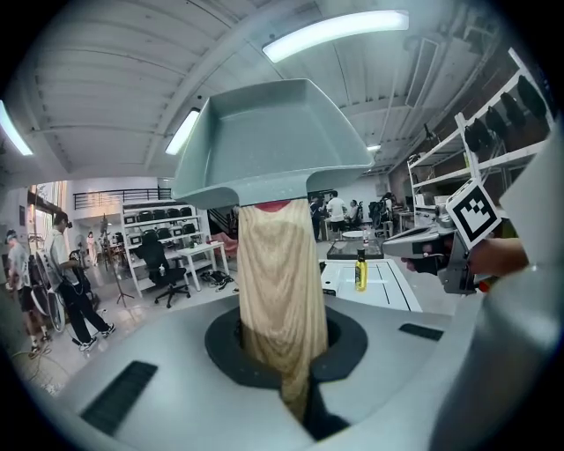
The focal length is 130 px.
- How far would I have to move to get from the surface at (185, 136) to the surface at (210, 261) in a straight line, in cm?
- about 297 centimetres
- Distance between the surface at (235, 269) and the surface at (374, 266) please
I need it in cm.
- about 315 centimetres
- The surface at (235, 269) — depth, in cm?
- about 319 centimetres
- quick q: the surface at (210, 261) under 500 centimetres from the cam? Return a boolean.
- true
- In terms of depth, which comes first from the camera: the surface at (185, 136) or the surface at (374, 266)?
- the surface at (374, 266)
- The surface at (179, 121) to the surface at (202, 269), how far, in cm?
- about 349 centimetres
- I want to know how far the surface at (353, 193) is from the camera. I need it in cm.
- about 591 centimetres
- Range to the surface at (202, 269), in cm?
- about 331 centimetres
